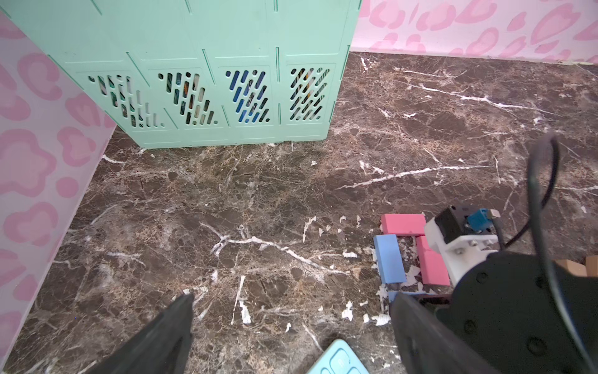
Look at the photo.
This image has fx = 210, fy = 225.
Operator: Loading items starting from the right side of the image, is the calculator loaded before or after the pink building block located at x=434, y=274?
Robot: After
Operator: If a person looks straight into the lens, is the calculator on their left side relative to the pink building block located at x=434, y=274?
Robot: No
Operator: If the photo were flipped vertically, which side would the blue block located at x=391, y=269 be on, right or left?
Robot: Right
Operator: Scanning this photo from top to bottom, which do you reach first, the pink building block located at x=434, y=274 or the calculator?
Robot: The pink building block
